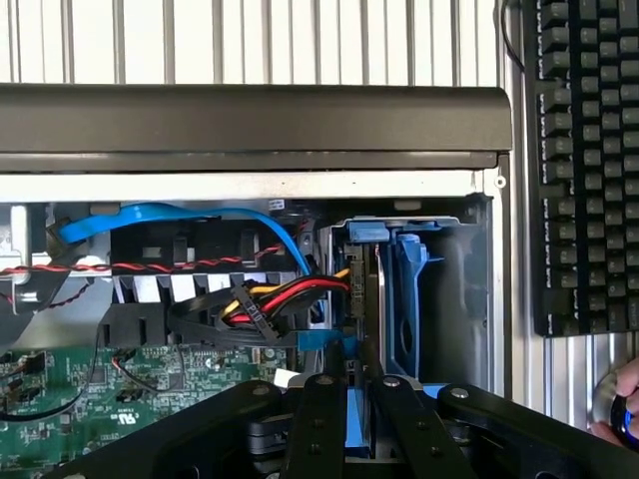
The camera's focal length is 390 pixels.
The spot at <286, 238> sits 21.2 cm from the camera.
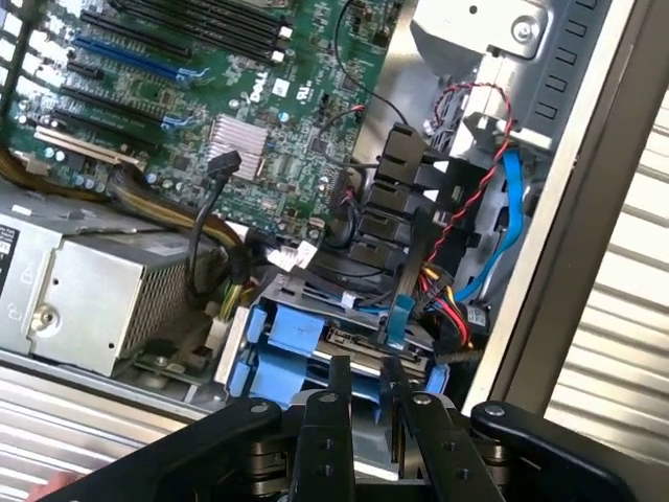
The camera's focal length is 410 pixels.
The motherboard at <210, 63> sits 34.7 cm from the camera.
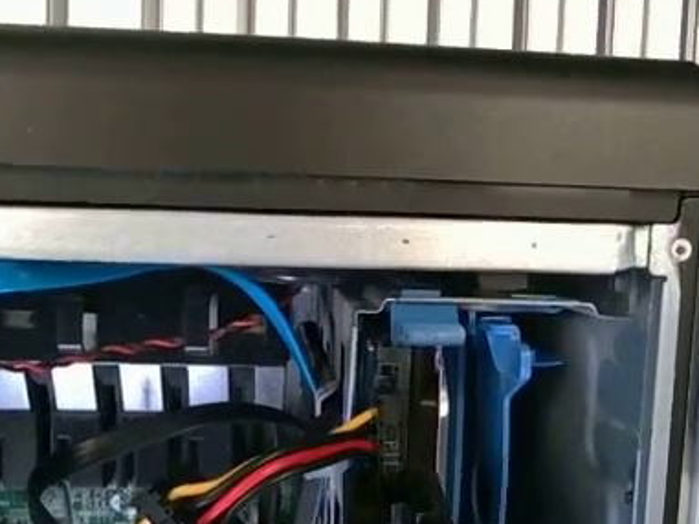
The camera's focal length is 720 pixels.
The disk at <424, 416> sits 17.5 cm from the camera.
